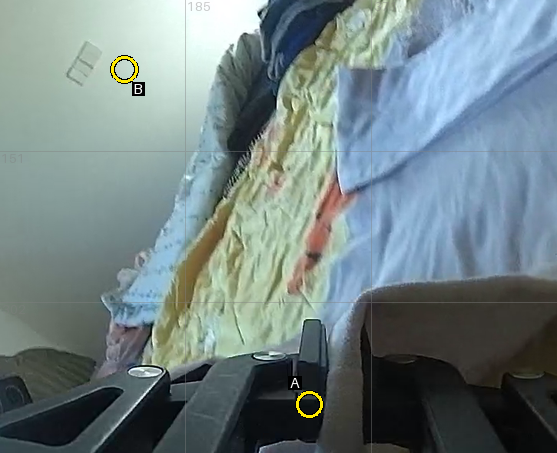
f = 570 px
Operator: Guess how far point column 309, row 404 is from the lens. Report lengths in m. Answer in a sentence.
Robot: From the lens, point column 309, row 404 is about 0.09 m away.
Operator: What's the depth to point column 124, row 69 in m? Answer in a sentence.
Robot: The picture puts point column 124, row 69 at a depth of 2.36 m.
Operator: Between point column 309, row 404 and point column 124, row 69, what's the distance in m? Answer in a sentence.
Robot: The 3D distance between point column 309, row 404 and point column 124, row 69 comes to 2.46 m.
